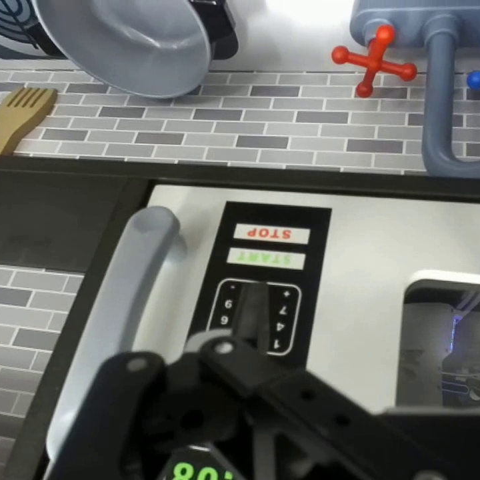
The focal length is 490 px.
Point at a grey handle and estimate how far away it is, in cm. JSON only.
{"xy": [149, 235], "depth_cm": 18.6}
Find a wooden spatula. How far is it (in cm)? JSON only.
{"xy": [28, 104], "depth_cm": 45.0}
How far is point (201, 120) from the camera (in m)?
0.420
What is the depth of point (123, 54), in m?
0.407
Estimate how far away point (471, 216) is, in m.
0.199
